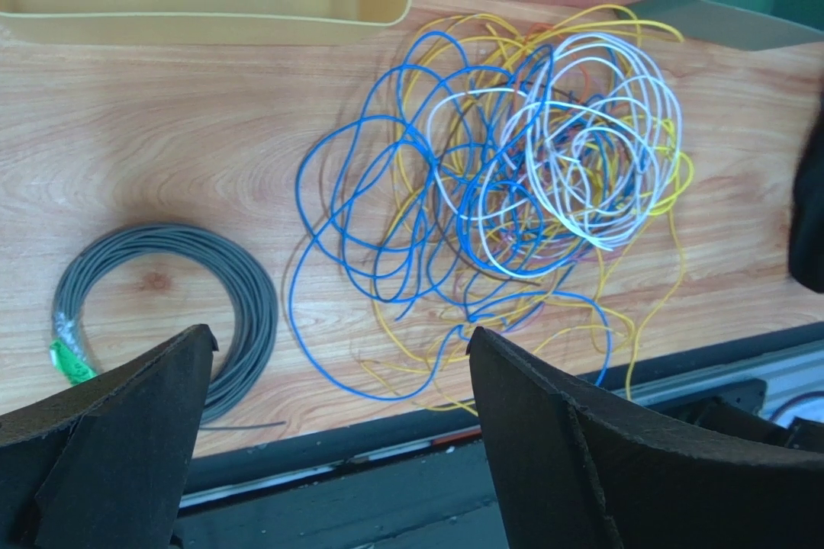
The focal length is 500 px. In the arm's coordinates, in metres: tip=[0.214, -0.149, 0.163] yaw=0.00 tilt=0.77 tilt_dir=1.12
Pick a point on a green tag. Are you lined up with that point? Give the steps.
Green tag: pixel (76, 370)
Spot straight below the gripper: (241, 263)
Gap right in the picture ≈ -0.089 m
Gap up in the picture ≈ -0.053 m
Picture right, in the arm's axes = (cos(yaw), sin(yaw)) = (cos(0.00), sin(0.00)) = (1.000, 0.000)
Picture up, in the arm's axes = (-sin(yaw), cos(yaw)) = (0.000, 1.000)
Move = gap right × picture right + gap up × picture up = -0.089 × (1.000, 0.000) + (-0.053) × (0.000, 1.000) = (-0.089, -0.053) m
Goal = tip + move = (0.214, -0.149) + (-0.089, -0.053) = (0.125, -0.202) m
Length of the move = √((-0.089)² + (-0.053)²) = 0.104 m
Lined up (within 0.02 m)? 0.104 ≥ 0.02, so no
